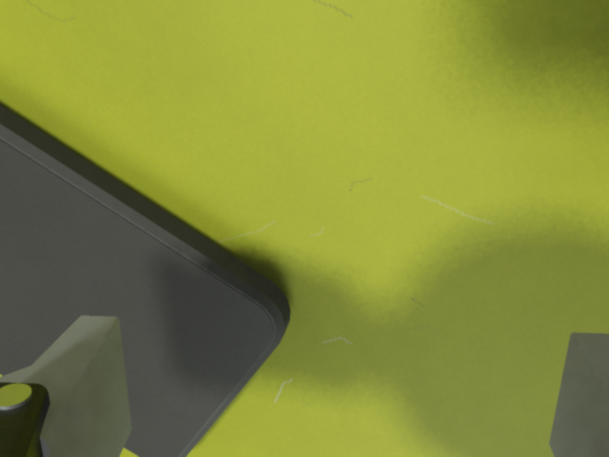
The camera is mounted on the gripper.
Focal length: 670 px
**Question:** At what distance from the camera does the phone at pixel (85, 255) appear?
**Answer:** approximately 14.5 cm

**Question:** Can you measure point (190, 123) to point (2, 288)?
**Answer:** approximately 6.3 cm

**Question:** What distance separates point (48, 142) from the phone at pixel (85, 255)?
**Answer:** approximately 2.5 cm

